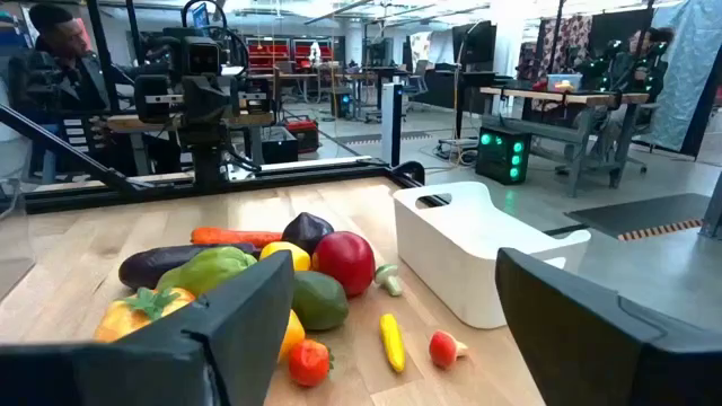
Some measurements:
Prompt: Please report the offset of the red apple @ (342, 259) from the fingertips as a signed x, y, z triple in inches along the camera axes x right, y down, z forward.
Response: (-1.1, 1.5, 10.5)

